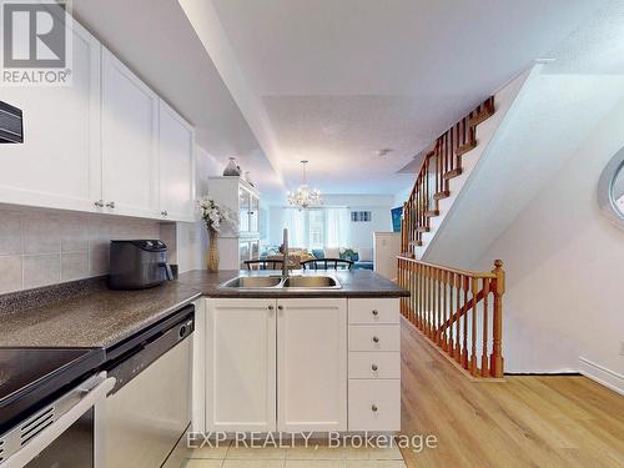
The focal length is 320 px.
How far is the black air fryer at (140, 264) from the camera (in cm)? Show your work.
Edge pixels: (107, 273), (172, 273)
Actual size ≈ 37.1 cm
Apparent size = 172 - 107 = 65 px
Distance = focal length × actual size / apparent size = 320 × 37.1 / 65 = 182.6 cm
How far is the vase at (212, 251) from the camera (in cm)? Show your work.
Edge pixels: (212, 231), (212, 272)
Actual size ≈ 36.3 cm
Apparent size = 272 - 231 = 41 px
Distance = focal length × actual size / apparent size = 320 × 36.3 / 41 = 283.3 cm
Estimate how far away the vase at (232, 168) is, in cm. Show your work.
Edge pixels: (232, 156), (232, 176)
Actual size ≈ 20.2 cm
Apparent size = 176 - 156 = 20 px
Distance = focal length × actual size / apparent size = 320 × 20.2 / 20 = 323.2 cm
